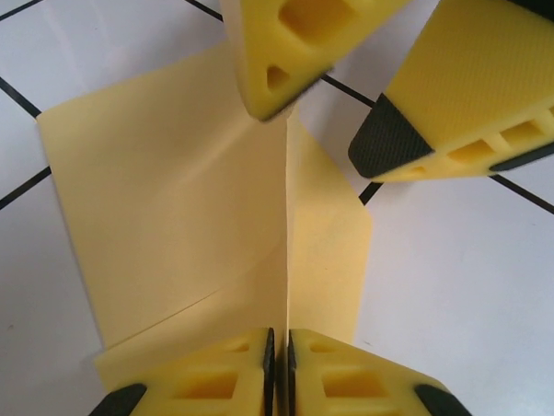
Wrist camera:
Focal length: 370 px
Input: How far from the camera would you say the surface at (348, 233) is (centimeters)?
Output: 13.0
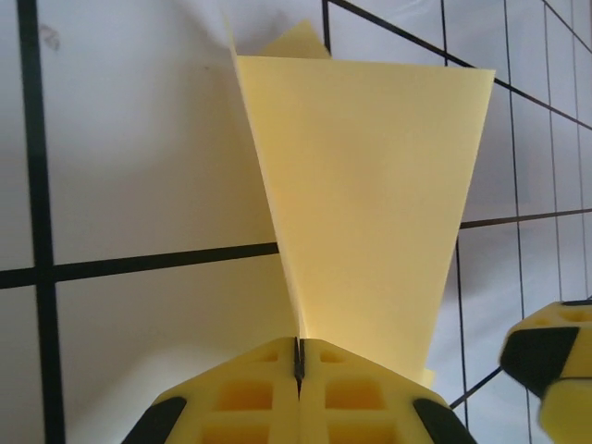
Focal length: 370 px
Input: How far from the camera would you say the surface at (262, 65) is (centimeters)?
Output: 11.0
